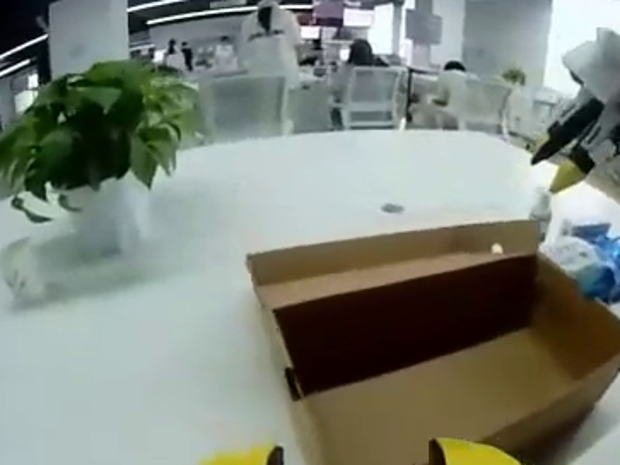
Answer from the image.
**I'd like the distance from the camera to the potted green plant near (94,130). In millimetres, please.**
406 mm

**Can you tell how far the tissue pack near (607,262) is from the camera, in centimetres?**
37 cm

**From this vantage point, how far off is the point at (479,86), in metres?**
2.76 m

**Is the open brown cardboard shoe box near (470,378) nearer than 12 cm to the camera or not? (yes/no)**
no

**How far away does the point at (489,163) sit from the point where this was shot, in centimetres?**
89 cm

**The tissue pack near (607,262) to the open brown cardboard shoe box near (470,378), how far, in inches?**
11 in

